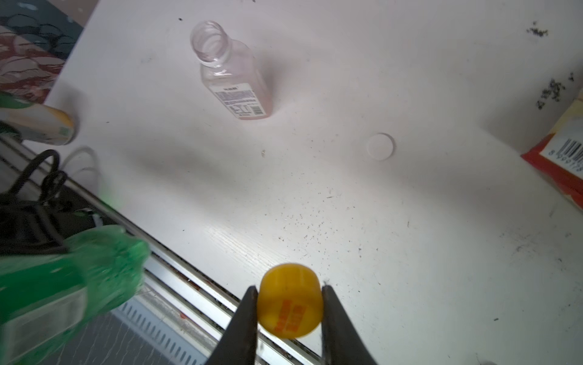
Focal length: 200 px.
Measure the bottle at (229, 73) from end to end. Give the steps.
Real size ≈ 14.6 cm
Edge pixels: (205, 20), (250, 119)
Size in the image = √((250 - 205)² + (119 - 20)²) = 109 px
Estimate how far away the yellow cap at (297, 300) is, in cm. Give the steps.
Real size ≈ 2.6 cm
Edge pixels: (257, 300), (322, 300)
Size in the image = 322 - 257 = 65 px
Distance = focal length · real size / size in the image = 200 · 2.6 / 65 = 8.0 cm
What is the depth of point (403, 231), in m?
0.31
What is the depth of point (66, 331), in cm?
10.3
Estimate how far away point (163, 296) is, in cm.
35.0
